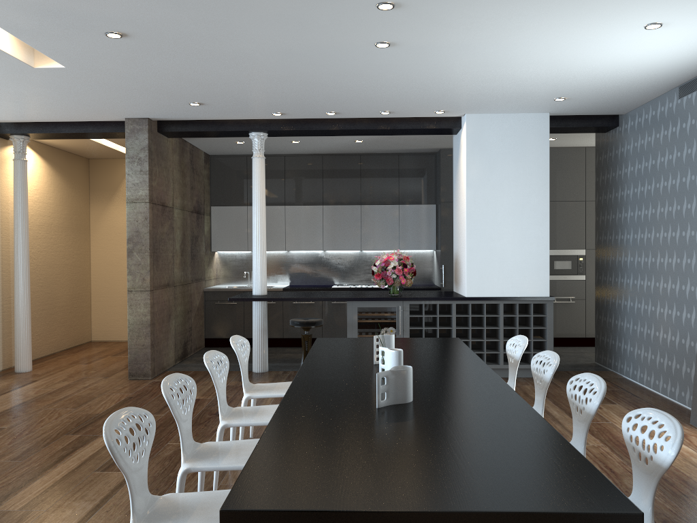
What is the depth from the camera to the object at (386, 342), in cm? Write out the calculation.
Opposite edges: (394, 327), (374, 364)
Real size parallel to the image plane ≈ 27.2 cm
Apparent size = sqrt((394 - 374)^2 + (364 - 327)^2) = 42 px
Focal length ≈ 600 px
Distance from the camera = focal length * real size / apparent size = 600 * 27.2 / 42 = 388.6 cm
